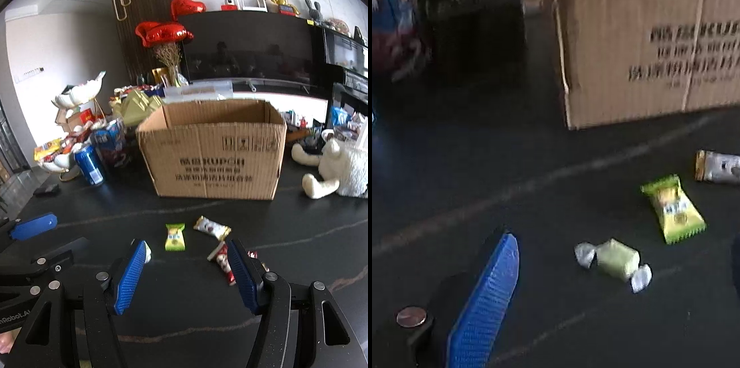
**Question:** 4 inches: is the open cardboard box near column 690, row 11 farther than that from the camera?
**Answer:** yep

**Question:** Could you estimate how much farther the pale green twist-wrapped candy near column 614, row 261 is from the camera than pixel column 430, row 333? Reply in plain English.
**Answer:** Something like 6.9 inches.

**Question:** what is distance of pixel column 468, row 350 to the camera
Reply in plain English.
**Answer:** Pixel column 468, row 350 sits about 3.3 inches away.

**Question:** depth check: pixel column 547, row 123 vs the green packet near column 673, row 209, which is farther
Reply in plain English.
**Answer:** That would be pixel column 547, row 123.

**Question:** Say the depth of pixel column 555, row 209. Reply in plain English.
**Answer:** Estimated at 11.7 inches.

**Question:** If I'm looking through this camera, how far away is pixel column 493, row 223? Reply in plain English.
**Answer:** Roughly 11.7 inches.

